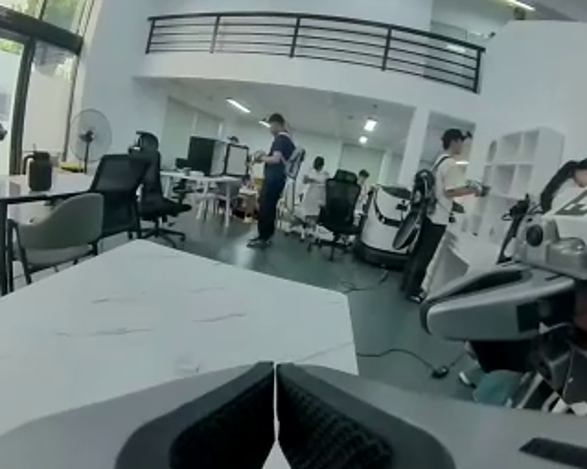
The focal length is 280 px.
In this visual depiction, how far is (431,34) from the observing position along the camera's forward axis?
372.2 cm

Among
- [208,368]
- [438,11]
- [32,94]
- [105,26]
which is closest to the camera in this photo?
[208,368]

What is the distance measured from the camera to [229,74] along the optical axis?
437.0 cm

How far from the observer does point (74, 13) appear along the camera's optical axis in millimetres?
3105

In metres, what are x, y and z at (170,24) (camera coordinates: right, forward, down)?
(-2.375, 4.384, -4.173)

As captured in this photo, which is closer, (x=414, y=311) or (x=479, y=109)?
(x=414, y=311)

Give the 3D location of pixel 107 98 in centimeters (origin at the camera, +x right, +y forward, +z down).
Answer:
(-338.1, 415.4, -251.5)

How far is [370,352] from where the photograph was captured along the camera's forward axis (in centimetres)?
182.2

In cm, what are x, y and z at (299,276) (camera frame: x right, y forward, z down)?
(6.0, 290.0, 44.5)

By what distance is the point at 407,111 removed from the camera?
429.5 cm

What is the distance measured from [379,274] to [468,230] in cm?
125.0

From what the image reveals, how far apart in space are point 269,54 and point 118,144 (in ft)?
11.054

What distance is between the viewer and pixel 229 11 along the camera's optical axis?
4172mm

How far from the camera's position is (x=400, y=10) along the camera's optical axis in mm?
3753

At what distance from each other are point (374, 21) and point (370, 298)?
4355 millimetres

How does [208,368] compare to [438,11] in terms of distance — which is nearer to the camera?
[208,368]

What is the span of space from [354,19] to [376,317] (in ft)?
14.890

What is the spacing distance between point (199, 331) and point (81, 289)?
29.6cm

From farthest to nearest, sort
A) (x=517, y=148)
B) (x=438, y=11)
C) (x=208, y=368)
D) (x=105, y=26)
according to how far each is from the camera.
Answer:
(x=438, y=11) > (x=105, y=26) > (x=517, y=148) > (x=208, y=368)

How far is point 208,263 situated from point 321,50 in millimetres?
4630

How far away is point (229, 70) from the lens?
14.295 feet

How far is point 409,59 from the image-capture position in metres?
3.944

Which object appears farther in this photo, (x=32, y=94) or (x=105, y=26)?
(x=105, y=26)
